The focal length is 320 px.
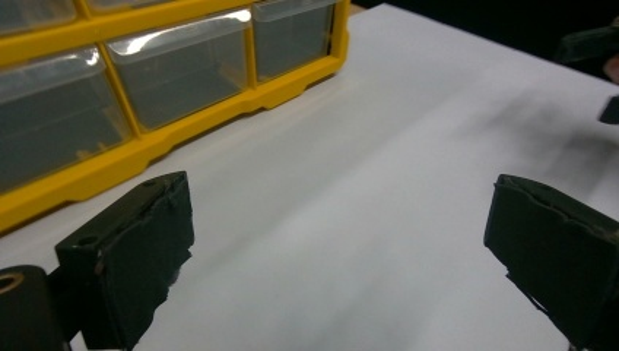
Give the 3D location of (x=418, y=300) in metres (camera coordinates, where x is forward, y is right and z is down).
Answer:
(0.211, 0.073, 0.083)

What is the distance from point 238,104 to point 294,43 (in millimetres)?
91

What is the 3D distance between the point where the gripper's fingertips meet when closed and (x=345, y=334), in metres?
0.120

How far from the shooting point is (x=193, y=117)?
29.2 cm

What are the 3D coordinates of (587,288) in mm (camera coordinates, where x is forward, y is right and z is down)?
(64, 56, 23)

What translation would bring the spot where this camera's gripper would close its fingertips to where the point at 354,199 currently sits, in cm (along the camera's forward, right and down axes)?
(15.3, 2.8, 1.2)

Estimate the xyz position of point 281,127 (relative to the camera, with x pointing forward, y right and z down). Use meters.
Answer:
(0.328, -0.029, -0.049)

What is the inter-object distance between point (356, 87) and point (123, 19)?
0.260 m

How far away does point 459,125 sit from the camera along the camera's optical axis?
35.1 centimetres

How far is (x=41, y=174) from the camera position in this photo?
9.00 inches

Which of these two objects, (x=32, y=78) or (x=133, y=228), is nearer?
(x=133, y=228)

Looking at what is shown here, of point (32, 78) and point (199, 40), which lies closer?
point (32, 78)

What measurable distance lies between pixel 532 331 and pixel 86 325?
0.244 meters

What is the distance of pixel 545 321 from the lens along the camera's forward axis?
208 mm

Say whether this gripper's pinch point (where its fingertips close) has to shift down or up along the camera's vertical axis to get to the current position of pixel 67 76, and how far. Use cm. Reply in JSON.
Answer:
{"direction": "up", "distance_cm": 7.0}

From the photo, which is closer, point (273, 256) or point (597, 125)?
point (273, 256)

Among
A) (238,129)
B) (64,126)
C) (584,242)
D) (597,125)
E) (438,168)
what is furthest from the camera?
(597,125)

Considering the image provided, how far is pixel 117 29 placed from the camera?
206 millimetres

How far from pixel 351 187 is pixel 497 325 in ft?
0.463

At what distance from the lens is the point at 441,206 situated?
26.8cm

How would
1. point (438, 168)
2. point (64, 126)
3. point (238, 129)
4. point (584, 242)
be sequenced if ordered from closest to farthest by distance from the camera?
point (584, 242) < point (64, 126) < point (438, 168) < point (238, 129)

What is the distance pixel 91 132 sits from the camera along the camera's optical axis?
23.7 cm

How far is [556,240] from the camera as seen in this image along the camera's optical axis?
0.069 meters

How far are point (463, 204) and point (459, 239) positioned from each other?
1.51 inches

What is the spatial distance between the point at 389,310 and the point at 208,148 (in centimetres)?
20.8

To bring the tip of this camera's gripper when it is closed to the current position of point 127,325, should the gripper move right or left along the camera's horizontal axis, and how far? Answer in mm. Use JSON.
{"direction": "left", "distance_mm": 46}

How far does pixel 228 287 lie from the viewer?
0.683 feet
